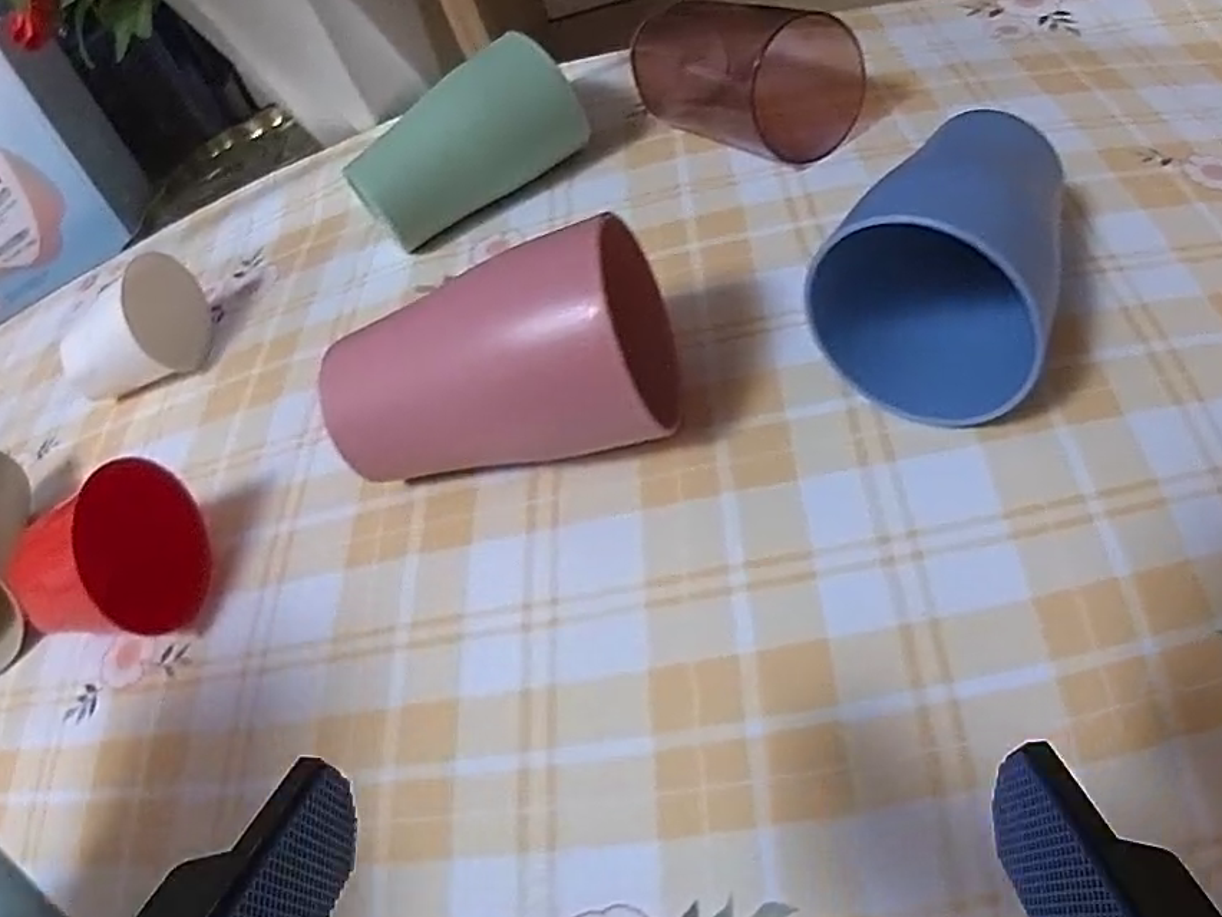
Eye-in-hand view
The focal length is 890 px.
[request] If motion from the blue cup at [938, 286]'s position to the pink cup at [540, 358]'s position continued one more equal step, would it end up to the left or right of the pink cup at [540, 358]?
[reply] Left
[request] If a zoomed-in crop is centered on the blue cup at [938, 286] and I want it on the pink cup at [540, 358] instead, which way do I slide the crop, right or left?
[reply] Left
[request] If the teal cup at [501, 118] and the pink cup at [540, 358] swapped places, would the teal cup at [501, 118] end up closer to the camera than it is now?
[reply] Yes
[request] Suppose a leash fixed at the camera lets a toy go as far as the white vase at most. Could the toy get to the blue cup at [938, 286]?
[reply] Yes
